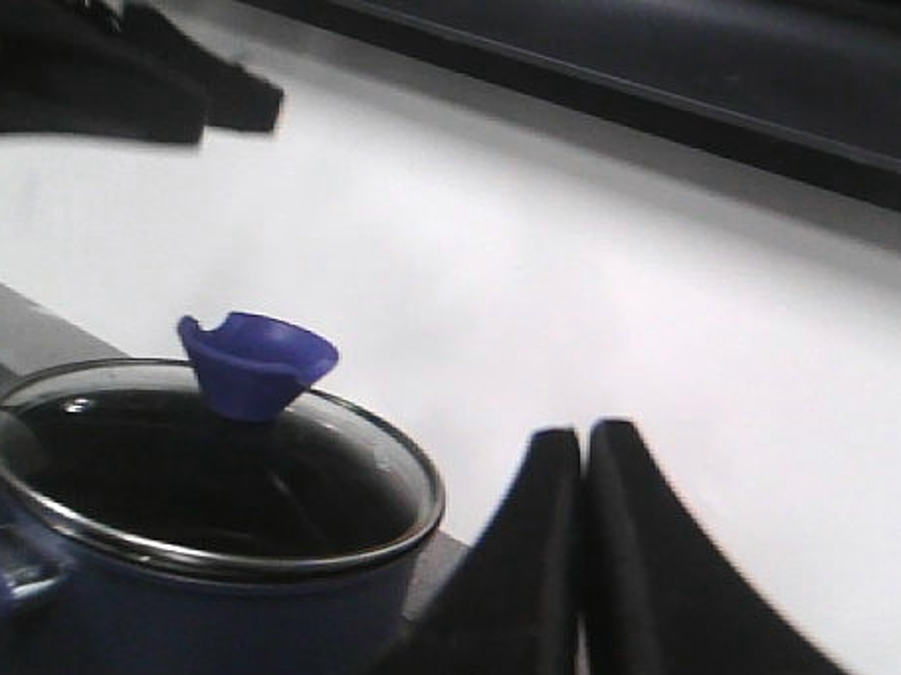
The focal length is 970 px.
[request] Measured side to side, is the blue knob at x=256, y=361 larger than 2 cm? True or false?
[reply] True
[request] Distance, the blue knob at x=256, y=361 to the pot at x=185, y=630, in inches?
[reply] Looks like 4.2 in.
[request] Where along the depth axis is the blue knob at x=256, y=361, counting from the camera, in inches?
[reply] Maybe 15.2 in.
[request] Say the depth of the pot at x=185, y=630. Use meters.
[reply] The pot at x=185, y=630 sits about 0.310 m away.
